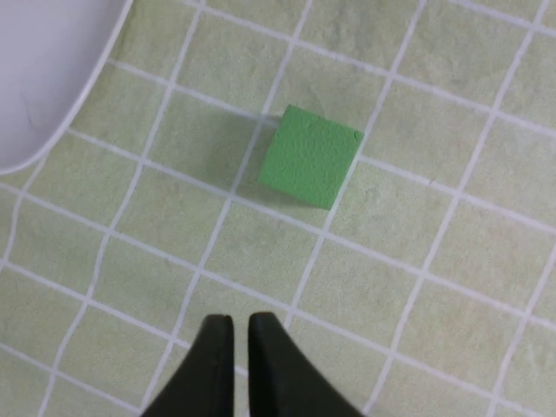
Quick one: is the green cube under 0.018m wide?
No.
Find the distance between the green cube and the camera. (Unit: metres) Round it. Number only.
0.22
